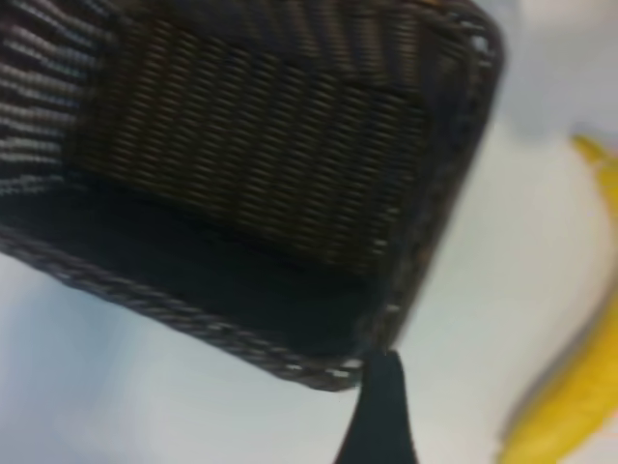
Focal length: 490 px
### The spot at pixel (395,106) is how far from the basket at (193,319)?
From the basket at (193,319) to the spot at pixel (395,106) it is 7.3 inches.

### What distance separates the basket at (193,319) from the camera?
The camera sees the basket at (193,319) at a depth of 9.7 inches.

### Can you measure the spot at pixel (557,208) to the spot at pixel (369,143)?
Straight-line distance, the spot at pixel (557,208) to the spot at pixel (369,143): 5.2 inches.

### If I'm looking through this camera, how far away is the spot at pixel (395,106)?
The z-distance from the camera to the spot at pixel (395,106) is 12.8 inches.

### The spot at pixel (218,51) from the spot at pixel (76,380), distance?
The vector from the spot at pixel (218,51) to the spot at pixel (76,380) has a length of 10.9 inches.

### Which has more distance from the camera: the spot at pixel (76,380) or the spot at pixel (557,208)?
Between the spot at pixel (557,208) and the spot at pixel (76,380), the one lying at greater depth is the spot at pixel (76,380).

